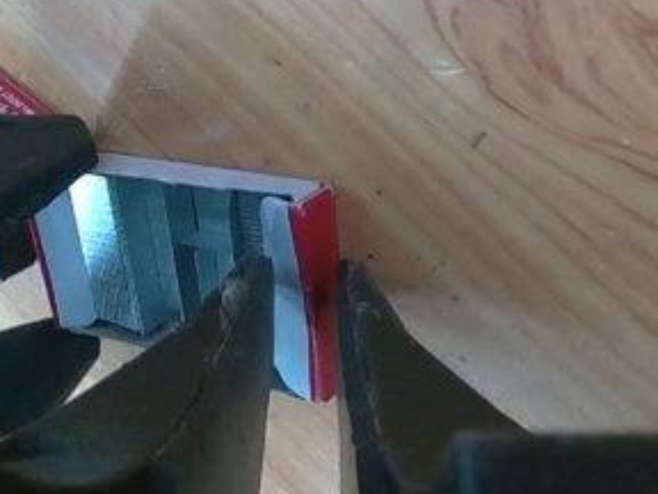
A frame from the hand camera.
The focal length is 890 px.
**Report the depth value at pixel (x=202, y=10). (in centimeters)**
around 14.9 centimeters

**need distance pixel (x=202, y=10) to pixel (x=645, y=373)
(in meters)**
around 0.091 meters

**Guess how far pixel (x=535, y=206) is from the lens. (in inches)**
around 5.1 inches

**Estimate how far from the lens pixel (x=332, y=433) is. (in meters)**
around 0.175 meters

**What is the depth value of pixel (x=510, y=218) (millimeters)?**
around 132 millimeters

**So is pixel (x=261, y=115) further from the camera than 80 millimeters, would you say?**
yes

